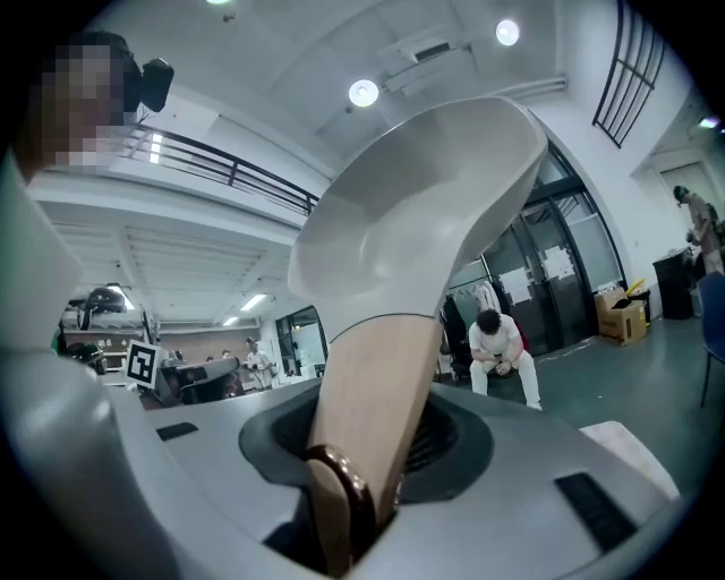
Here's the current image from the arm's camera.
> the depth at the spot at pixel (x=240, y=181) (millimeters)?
Depth: 1801 mm.
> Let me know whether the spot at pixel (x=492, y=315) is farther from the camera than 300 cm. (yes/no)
No
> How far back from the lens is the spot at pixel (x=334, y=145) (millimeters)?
3685 mm.
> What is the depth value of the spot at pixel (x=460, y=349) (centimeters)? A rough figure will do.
Roughly 269 cm from the viewpoint.
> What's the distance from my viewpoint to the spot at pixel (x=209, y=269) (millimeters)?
Close to 2362 mm.
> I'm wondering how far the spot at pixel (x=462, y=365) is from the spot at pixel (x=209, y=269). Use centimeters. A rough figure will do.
Around 458 cm.
